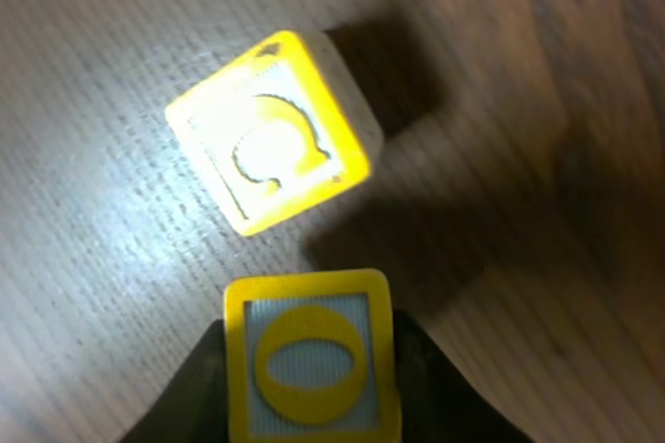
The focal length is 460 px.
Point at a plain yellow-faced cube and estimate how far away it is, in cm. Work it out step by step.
Pixel: (275, 124)
Edge pixels: (236, 58), (317, 202)
Size in the image = √((317 − 236)² + (202 − 58)²) = 165 px
Actual size ≈ 3.0 cm
Depth = focal length × actual size / size in the image = 460 × 3.0 / 165 = 8.4 cm
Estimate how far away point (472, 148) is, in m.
0.105
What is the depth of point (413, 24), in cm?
10.0
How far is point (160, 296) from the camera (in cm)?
13.8
